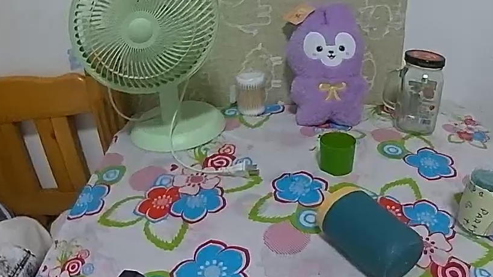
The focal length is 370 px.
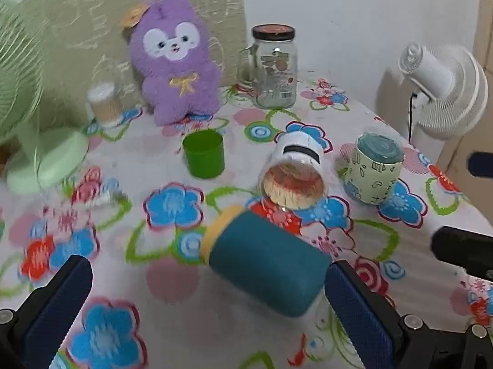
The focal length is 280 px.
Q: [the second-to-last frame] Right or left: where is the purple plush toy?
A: right
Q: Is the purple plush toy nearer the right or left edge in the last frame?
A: left
